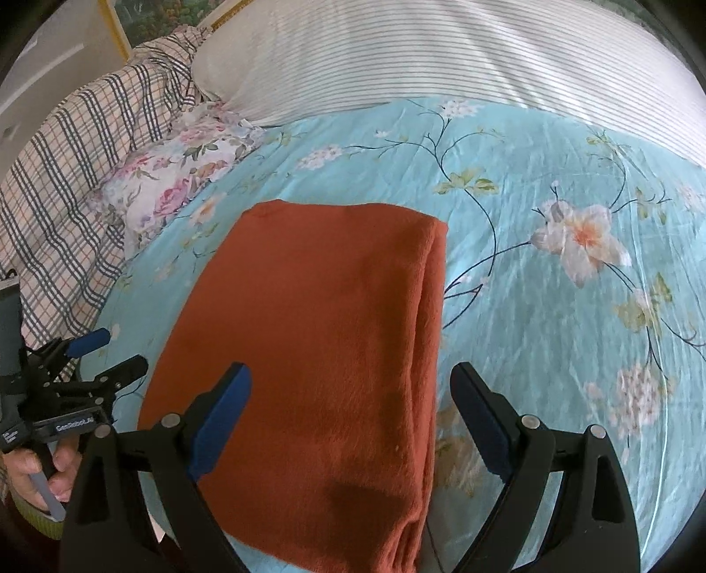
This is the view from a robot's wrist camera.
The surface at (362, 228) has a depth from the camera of 21 cm.
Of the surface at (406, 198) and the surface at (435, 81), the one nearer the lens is the surface at (406, 198).
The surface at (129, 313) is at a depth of 34 cm.
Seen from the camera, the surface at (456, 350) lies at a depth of 17 cm.
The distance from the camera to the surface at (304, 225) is 24 cm.
